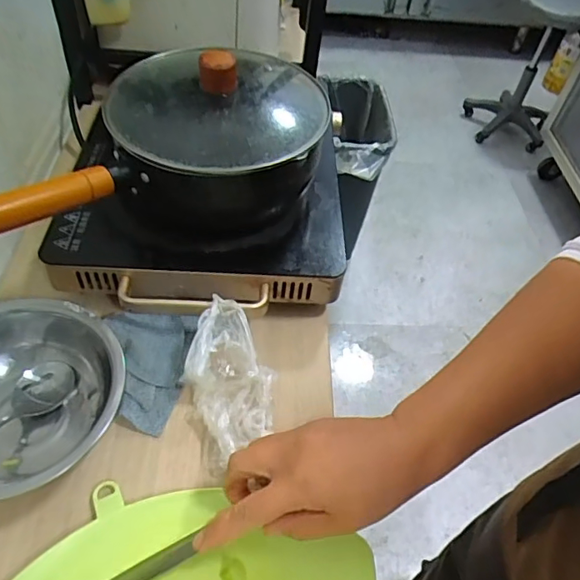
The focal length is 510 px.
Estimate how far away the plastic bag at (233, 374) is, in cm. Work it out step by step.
Edge pixels: (213, 295), (259, 437)
Physical span: about 12.6 cm
Span in pixels = sqrt((259 - 213)^2 + (437 - 295)^2) = 149 px
Depth = focal length * physical span / span in pixels = 510 * 12.6 / 149 = 43.1 cm
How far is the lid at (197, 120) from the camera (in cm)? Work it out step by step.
Edge pixels: (102, 111), (331, 111)
Physical span: about 21.1 cm
Span in pixels = 331 - 102 = 229 px
Depth = focal length * physical span / span in pixels = 510 * 21.1 / 229 = 47.0 cm
